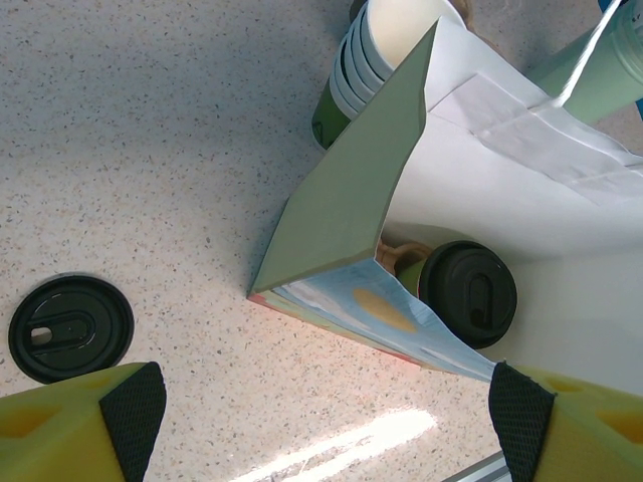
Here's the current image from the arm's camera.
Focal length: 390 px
**Question:** Guess how far the takeout coffee near (467, 293) is from the lens. Use inches.
**Answer:** 12.0

**Question:** Let me know the depth of the loose black lid near (70, 328). Use inches.
**Answer:** 12.3

**Question:** Can you estimate how far the open paper bag near (342, 191) is from the takeout coffee near (467, 293), in inches?
**Answer:** 6.4

**Question:** How far away from the viewer does the open paper bag near (342, 191) sit, in inches?
**Answer:** 7.9

**Question:** Estimate how far from the lens pixel (407, 465) is. Use inches.
**Answer:** 15.5

